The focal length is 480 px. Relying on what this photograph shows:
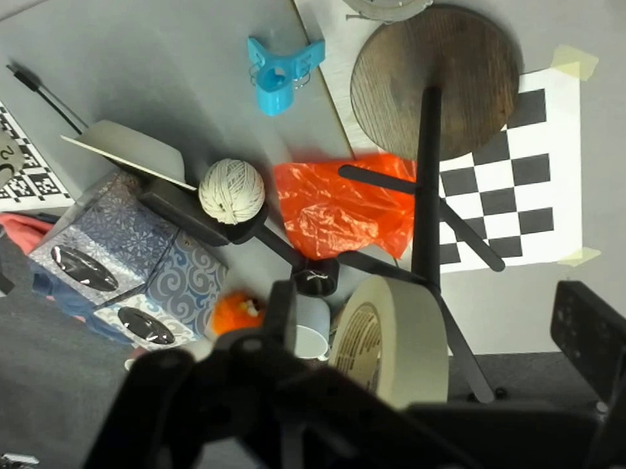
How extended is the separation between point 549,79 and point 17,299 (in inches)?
118.59

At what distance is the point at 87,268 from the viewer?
2.069 feet

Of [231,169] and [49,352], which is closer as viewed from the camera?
[231,169]

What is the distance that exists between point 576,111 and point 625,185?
123mm

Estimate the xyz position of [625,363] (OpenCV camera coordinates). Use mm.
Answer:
(76, 32, 114)

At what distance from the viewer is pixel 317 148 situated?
0.59 m

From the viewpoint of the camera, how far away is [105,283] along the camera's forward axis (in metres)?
0.65

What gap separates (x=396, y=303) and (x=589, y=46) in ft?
1.27

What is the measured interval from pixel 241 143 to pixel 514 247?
15.35 inches

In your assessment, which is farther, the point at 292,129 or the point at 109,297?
the point at 109,297

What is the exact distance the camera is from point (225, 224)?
0.65 meters

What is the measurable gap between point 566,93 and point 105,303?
0.64 m

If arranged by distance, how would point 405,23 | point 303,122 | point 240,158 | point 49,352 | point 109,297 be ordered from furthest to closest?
point 49,352
point 109,297
point 240,158
point 303,122
point 405,23

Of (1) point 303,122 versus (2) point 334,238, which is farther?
(2) point 334,238

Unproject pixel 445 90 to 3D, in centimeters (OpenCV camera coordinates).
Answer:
(13.8, -15.0, 49.3)

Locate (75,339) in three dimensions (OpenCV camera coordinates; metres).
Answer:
(-1.436, 0.636, 2.952)

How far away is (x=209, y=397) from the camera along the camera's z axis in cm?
11.2

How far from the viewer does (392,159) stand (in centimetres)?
57.4

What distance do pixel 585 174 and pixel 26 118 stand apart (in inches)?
27.95

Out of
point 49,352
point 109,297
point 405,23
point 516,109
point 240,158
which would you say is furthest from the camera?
point 49,352

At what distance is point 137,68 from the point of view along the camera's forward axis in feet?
1.84

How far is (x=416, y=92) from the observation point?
501mm

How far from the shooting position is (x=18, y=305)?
9.190 ft
